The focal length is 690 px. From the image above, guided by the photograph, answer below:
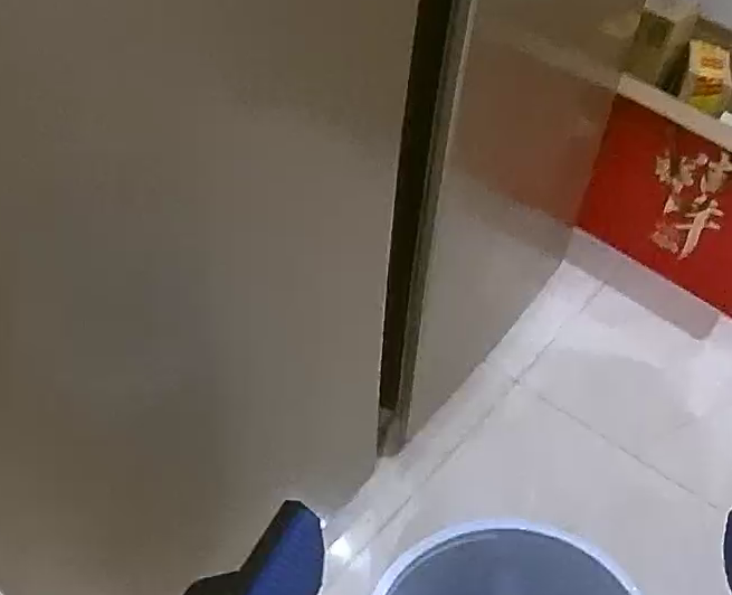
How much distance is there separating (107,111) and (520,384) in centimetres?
82.1

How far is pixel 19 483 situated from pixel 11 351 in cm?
10.1

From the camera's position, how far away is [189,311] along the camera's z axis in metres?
0.433

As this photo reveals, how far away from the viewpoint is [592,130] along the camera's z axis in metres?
0.909

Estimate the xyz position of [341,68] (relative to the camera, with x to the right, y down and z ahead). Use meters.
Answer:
(-0.020, -0.141, 0.416)

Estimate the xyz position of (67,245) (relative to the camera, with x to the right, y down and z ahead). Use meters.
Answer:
(-0.154, -0.027, 0.329)

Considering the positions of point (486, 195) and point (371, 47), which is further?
point (486, 195)

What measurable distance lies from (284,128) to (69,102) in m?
0.152

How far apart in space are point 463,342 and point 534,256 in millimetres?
178

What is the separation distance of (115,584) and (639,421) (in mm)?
773

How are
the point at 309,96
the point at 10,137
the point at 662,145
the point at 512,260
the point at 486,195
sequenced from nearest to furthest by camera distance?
1. the point at 10,137
2. the point at 309,96
3. the point at 486,195
4. the point at 512,260
5. the point at 662,145

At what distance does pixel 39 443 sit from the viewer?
380 mm

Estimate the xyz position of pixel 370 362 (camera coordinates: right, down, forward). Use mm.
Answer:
(4, 65, 695)

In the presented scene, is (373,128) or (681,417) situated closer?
(373,128)

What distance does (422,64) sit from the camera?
1.729 feet

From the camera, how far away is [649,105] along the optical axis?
975 millimetres

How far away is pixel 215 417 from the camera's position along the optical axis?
1.713 feet

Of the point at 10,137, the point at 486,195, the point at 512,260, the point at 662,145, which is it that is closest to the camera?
the point at 10,137

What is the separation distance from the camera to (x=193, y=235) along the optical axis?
1.315ft

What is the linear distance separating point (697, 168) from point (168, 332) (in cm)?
90.3

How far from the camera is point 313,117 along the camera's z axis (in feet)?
1.391

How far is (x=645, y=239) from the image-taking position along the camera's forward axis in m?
1.159

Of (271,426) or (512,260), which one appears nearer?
(271,426)
